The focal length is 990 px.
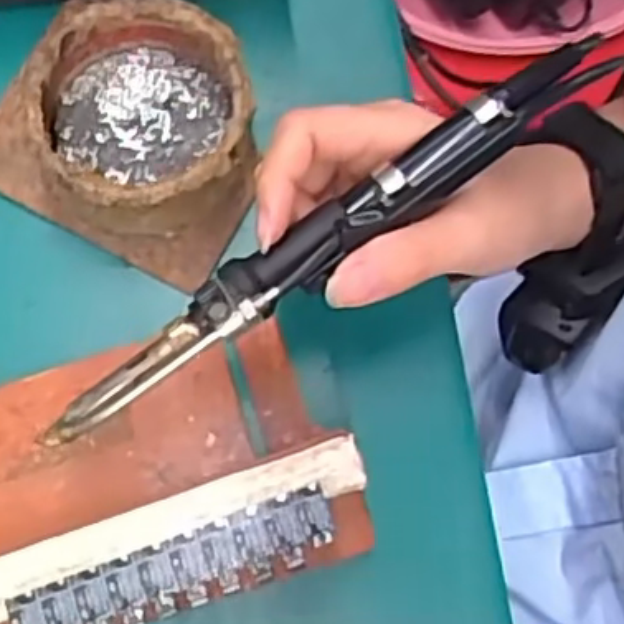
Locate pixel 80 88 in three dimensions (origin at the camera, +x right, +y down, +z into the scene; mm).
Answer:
(-95, -92, 398)

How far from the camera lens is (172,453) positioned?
365 mm

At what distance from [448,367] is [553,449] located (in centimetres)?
7.9

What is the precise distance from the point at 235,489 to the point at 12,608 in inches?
3.23

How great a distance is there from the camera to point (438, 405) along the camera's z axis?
0.390 metres

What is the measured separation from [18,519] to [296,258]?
144mm

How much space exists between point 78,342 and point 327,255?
11.6 cm

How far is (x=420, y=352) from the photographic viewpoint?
15.25 inches

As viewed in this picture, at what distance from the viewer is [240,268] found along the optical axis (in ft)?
1.051

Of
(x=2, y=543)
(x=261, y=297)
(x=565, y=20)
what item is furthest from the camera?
(x=565, y=20)

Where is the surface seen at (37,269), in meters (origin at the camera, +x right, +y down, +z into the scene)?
(-0.108, -0.017, 0.383)

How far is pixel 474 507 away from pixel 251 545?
11.1 cm

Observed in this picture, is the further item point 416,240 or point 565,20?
point 565,20

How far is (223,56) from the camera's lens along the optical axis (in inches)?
14.35

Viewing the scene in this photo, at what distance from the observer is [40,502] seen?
0.359 metres

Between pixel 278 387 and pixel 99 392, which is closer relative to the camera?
pixel 99 392

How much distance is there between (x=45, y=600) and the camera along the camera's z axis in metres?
0.319

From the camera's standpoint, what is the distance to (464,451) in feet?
1.295

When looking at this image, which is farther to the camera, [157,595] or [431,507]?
[431,507]

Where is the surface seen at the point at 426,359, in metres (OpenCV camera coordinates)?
(0.045, 0.018, 0.388)

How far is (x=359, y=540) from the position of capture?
357 mm

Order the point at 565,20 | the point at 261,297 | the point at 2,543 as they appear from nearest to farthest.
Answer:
1. the point at 261,297
2. the point at 2,543
3. the point at 565,20

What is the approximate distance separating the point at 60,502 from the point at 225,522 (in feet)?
0.235
